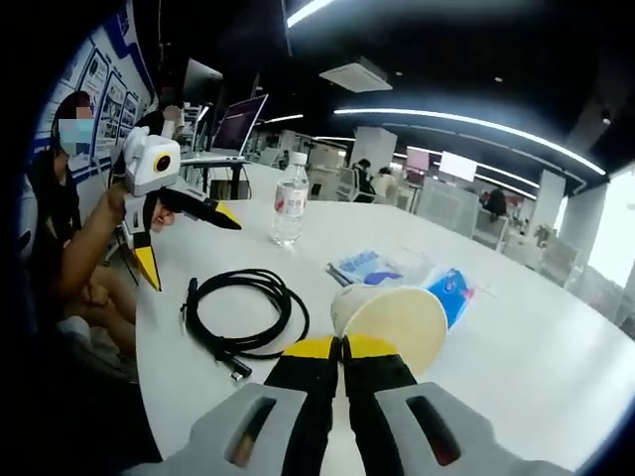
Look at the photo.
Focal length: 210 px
which is deeper the cup at pixel (x=391, y=318) or the spot at (x=363, y=369)
Answer in JSON.
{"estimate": "cup at pixel (x=391, y=318)"}

how far the cup at pixel (x=391, y=318) from the spot at (x=295, y=362)
I need it in centimeters. A rough figure will do. Answer in JSON.
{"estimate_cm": 6}

Which of these is closer to the viewer: the spot at (x=443, y=190) or the spot at (x=393, y=104)? Answer in JSON.
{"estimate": "spot at (x=443, y=190)"}

